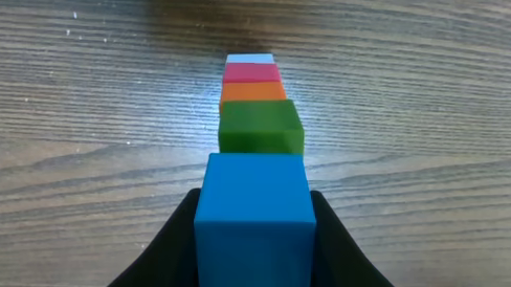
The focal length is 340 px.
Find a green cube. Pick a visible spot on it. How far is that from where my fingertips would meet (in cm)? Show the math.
Where the fingertips would meet: pixel (256, 206), depth ≈ 9.8 cm
Green cube: pixel (260, 123), depth ≈ 10.6 cm
Forward = object depth − fingertip depth = 10.6 − 9.8 = 0.8 cm
Right of the fingertips ≈ 0.1 cm
Down from the fingertips ≈ -2.3 cm
Straight-line distance = √(forward² + right² + down²) = √(0.8² + 0.1² + (-2.3)²) = 2.4 cm
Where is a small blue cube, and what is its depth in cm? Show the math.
Pixel: (256, 221)
Edge pixels: (195, 221), (315, 221)
Size in pixels = 315 − 195 = 120 px
Actual size ≈ 2.6 cm
Distance from the camera = focal length × actual size ÷ size in pixels = 340 × 2.6 ÷ 120 = 7.4 cm
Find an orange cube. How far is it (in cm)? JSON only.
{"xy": [237, 90], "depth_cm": 13.1}
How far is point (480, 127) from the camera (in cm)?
21.8
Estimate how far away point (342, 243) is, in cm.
7.0
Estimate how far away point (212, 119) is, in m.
0.212
